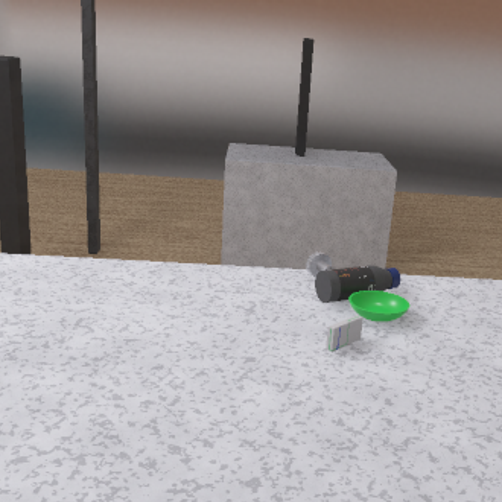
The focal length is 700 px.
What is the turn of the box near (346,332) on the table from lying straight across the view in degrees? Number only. 44
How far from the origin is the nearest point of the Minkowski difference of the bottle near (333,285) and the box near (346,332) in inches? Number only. 3.7
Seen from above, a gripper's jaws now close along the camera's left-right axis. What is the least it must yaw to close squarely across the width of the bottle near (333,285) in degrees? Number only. 64
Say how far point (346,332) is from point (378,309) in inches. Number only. 5.0
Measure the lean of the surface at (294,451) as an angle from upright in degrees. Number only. 90
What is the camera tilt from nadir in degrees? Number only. 72
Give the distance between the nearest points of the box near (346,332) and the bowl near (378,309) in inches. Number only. 1.5
